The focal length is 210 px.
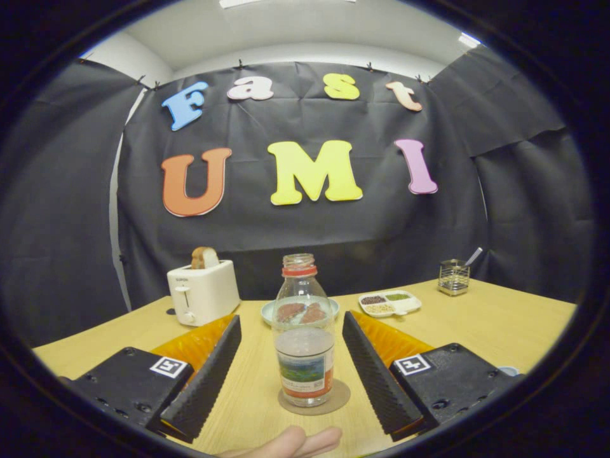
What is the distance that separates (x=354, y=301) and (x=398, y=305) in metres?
0.14

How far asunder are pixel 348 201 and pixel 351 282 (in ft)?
1.09

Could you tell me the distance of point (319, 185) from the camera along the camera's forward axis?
739 mm

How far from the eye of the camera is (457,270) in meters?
0.47

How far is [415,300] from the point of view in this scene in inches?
18.61

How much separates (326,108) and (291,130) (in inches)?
8.89

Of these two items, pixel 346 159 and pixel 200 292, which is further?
pixel 346 159

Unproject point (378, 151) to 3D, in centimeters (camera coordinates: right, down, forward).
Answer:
(31.2, -37.2, 78.4)

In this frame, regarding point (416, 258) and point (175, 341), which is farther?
point (416, 258)

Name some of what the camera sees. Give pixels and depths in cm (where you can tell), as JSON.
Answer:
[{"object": "round brown coaster", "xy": [338, 399]}, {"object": "white toaster", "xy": [203, 294], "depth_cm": 40.9}, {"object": "small wire holder", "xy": [454, 277]}, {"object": "pale plate", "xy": [267, 312]}, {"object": "bottle", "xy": [304, 331], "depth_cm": 15.7}, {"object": "white divided tray", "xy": [391, 303], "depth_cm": 48.3}]

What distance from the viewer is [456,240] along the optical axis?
2.520 feet

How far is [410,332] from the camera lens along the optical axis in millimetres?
336

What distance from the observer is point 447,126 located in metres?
0.83

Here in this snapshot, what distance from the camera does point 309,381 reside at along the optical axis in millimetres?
151

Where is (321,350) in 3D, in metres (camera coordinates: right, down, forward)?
(0.017, 0.123, 0.155)

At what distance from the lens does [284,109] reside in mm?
780

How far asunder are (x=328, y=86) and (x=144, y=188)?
1033mm

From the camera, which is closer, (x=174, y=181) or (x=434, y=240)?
(x=174, y=181)
